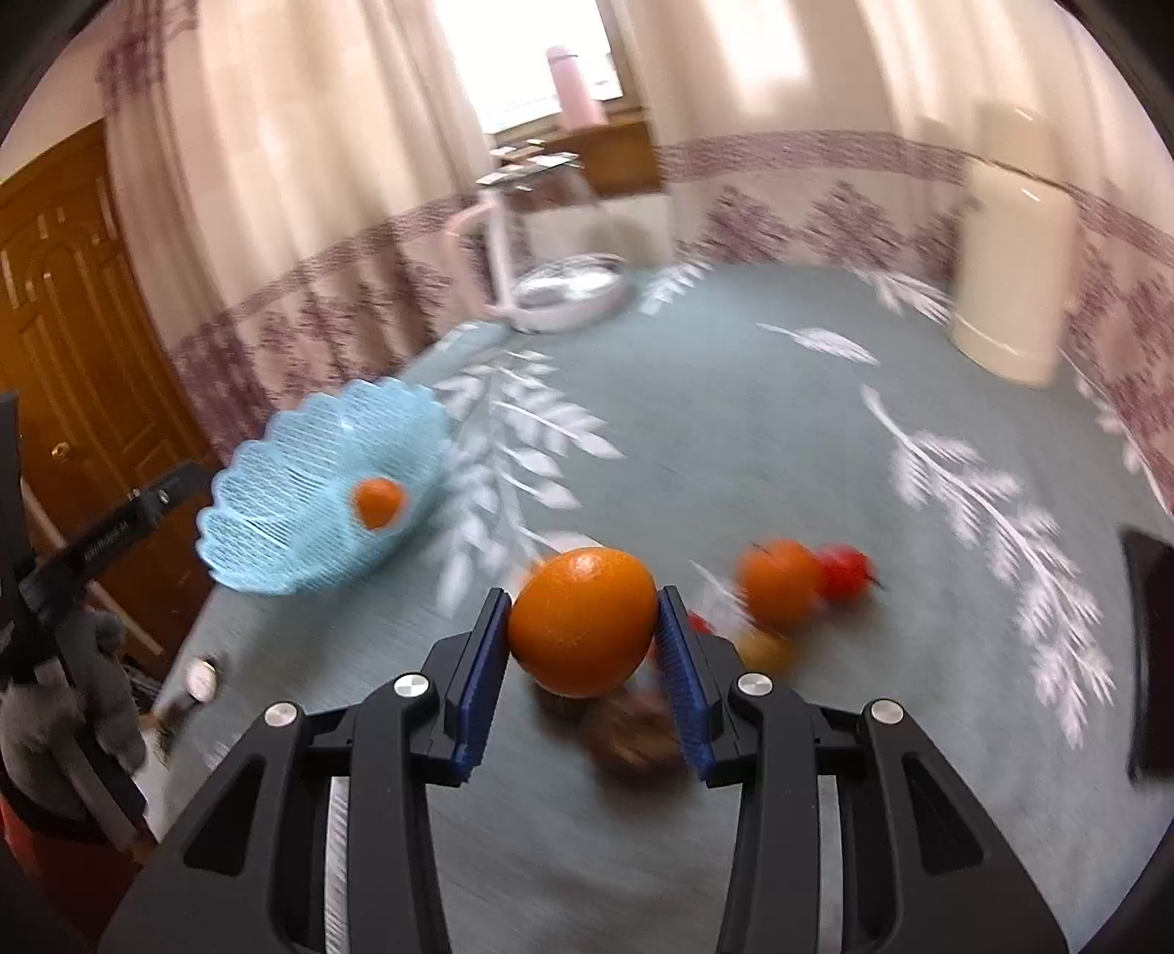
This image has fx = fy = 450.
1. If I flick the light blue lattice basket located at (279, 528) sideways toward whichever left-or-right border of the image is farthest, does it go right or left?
right
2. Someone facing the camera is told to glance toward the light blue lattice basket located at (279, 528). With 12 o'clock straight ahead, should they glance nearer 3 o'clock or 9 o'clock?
3 o'clock
